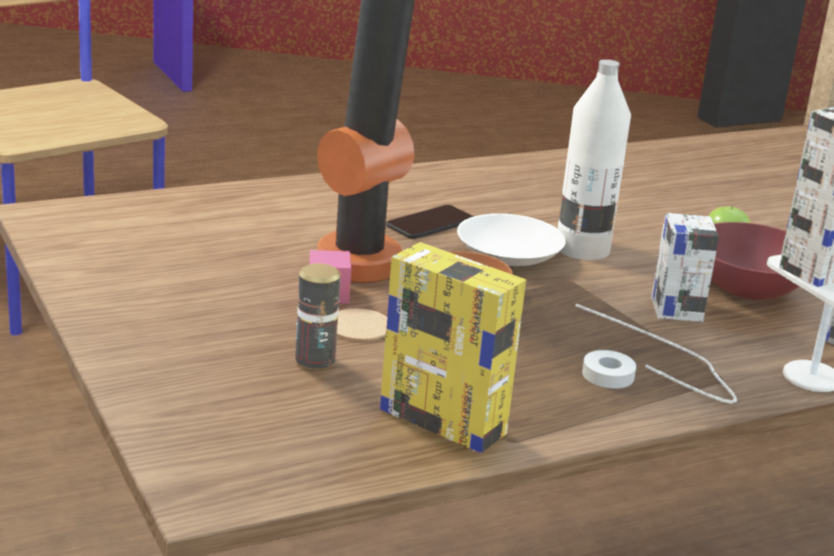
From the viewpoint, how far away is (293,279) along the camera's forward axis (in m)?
2.052

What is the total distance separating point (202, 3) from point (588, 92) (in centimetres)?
360.7

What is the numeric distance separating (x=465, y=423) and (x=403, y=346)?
4.69 inches

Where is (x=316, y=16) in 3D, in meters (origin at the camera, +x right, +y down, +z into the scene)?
(-0.393, -1.027, 5.427)

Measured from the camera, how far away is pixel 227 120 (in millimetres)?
4741

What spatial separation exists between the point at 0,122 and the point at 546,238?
5.191ft

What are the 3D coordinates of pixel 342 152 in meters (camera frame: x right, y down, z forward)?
(-0.107, -0.180, 1.990)

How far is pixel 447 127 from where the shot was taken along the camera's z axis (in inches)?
191.21

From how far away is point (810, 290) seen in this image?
5.900 ft

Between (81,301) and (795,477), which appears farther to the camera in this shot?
(795,477)

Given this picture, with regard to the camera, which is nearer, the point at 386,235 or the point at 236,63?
the point at 386,235

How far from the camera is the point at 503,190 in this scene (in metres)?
2.443

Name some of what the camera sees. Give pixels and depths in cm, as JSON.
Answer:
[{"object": "box", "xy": [451, 345], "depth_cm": 163.1}]

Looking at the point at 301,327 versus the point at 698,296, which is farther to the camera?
the point at 698,296

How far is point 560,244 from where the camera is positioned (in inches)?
85.63

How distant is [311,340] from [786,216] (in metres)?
1.038

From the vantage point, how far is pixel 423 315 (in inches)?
64.63

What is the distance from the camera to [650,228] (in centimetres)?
234.1
